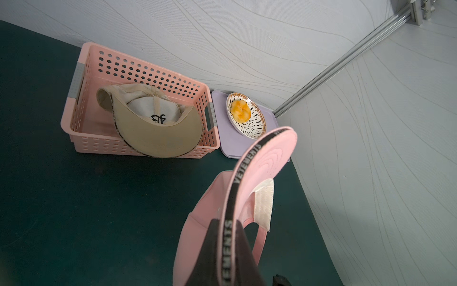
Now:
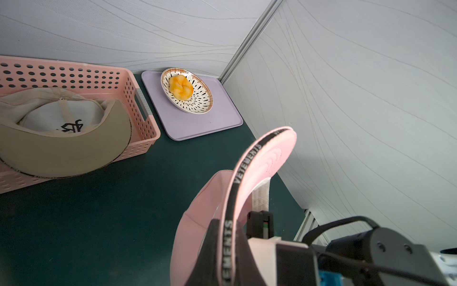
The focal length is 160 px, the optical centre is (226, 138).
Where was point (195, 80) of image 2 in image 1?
[253, 108]
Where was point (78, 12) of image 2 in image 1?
[187, 37]
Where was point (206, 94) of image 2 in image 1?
[261, 123]
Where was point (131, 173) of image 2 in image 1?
[185, 172]
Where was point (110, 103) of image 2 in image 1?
[188, 108]
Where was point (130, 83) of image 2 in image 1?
[205, 97]
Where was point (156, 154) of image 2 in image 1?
[208, 163]
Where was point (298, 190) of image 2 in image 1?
[341, 258]
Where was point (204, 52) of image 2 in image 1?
[267, 86]
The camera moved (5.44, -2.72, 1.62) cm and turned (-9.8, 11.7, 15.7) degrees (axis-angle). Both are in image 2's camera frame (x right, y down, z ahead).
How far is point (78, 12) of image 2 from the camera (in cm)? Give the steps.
In image 1: (187, 37)
Lens distortion: small, but non-square pixels can throw off triangulation
Estimated depth ≈ 35.8 cm
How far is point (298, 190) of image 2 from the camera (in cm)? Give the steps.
In image 1: (341, 258)
Lens distortion: small, but non-square pixels can throw off triangulation
Estimated depth ≈ 72.8 cm
